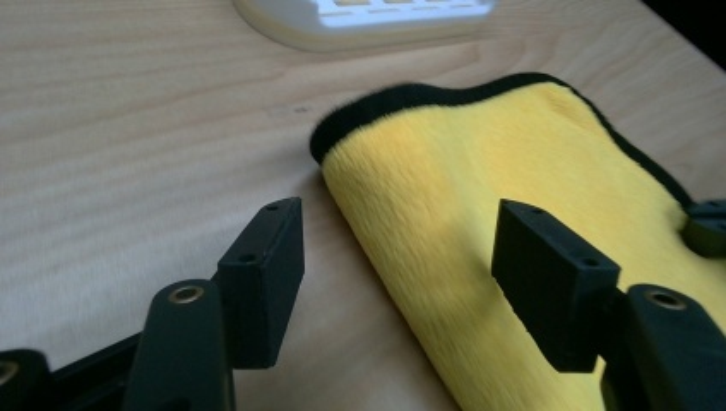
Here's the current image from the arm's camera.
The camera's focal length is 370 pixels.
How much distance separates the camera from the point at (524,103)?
192 mm
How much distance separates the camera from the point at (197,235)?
113 mm
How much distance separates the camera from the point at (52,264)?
96 mm
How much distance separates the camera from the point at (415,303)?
116 mm
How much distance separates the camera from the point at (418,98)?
131 mm
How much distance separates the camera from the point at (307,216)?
130 mm
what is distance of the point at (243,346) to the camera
70 mm
